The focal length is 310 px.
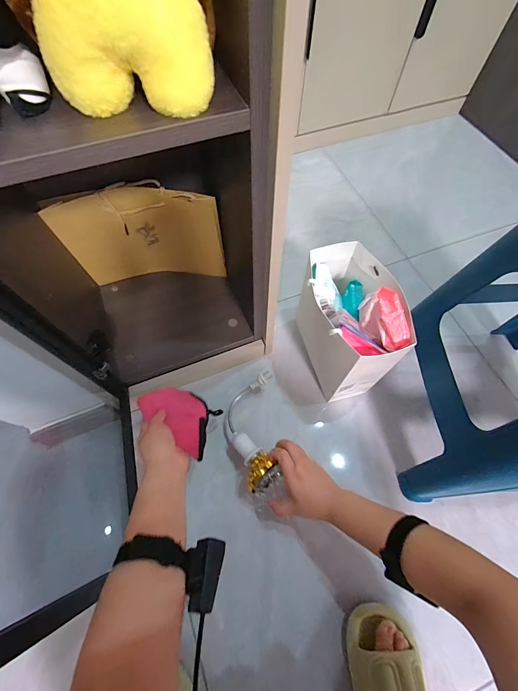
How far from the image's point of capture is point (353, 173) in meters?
1.030

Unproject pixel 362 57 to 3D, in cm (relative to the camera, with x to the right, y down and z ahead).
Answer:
(36.6, -101.9, 108.4)

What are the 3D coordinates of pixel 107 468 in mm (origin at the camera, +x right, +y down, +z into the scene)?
(-331, 269, 668)

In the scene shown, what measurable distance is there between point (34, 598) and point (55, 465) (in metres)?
0.219

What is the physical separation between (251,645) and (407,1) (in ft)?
5.273

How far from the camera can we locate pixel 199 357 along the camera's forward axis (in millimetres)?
684

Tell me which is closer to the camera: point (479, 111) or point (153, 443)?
point (153, 443)

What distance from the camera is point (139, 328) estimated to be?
69.1 centimetres

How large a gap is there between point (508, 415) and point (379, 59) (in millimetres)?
1188

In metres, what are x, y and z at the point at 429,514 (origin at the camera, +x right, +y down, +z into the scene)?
(0.327, 0.324, 0.586)

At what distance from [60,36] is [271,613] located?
764mm

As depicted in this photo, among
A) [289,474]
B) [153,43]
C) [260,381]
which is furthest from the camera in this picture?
[260,381]

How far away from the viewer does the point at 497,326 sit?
770 mm

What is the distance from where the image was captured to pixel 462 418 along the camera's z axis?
0.453 meters

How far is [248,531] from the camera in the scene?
1.892 ft

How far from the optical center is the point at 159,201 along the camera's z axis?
539 millimetres

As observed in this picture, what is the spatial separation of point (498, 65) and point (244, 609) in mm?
1689

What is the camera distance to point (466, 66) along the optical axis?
1.016m

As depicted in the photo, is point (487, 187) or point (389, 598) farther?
point (487, 187)

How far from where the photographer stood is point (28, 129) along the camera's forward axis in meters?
0.273

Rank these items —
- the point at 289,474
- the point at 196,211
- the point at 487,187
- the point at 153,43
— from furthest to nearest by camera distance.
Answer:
the point at 487,187 > the point at 196,211 > the point at 289,474 > the point at 153,43

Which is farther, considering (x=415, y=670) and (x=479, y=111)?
(x=479, y=111)

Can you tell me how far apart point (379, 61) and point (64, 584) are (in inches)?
66.03
